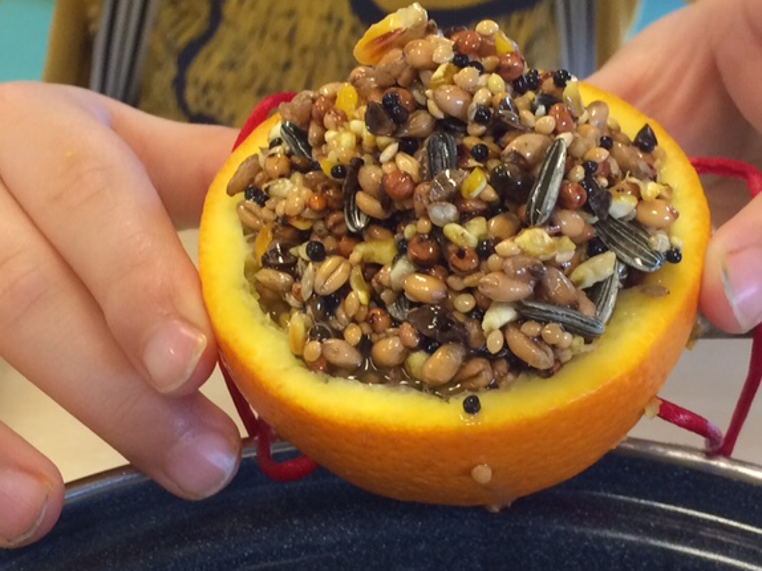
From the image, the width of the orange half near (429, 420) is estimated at 7 cm.
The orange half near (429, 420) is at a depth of 23 cm.
